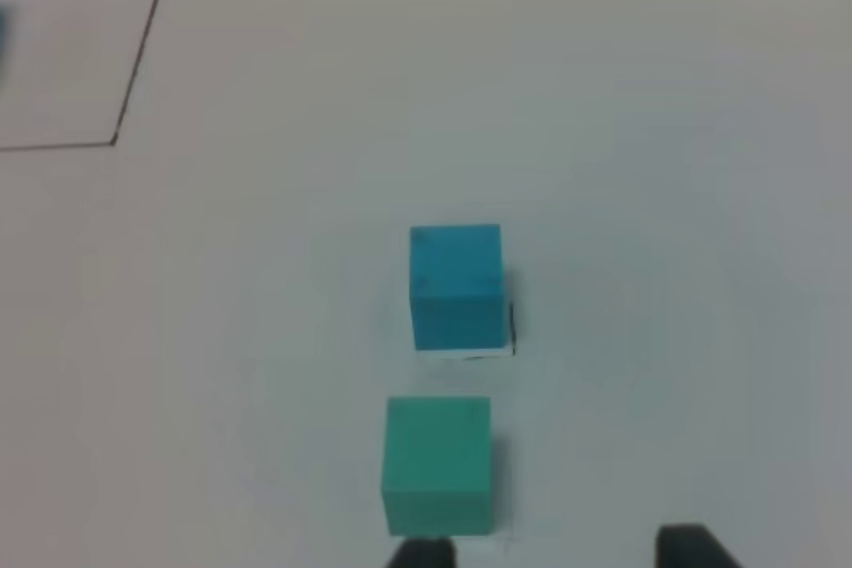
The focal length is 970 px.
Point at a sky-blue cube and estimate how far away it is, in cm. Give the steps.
Position in the image: (456, 284)
Endpoints: (457, 227), (461, 351)
Apparent size = √((461 − 457)² + (351 − 227)²) = 124 px
Actual size ≈ 5.6 cm
Distance from the camera = focal length × actual size ÷ apparent size = 970 × 5.6 ÷ 124 = 43.8 cm
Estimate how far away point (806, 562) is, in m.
0.383
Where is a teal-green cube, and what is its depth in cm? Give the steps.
Position in the image: (435, 461)
Endpoints: (382, 467), (493, 467)
Apparent size = 493 − 382 = 111 px
Actual size ≈ 4.1 cm
Distance from the camera = focal length × actual size ÷ apparent size = 970 × 4.1 ÷ 111 = 35.8 cm
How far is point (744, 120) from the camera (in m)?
0.546
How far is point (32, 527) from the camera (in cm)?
38.3
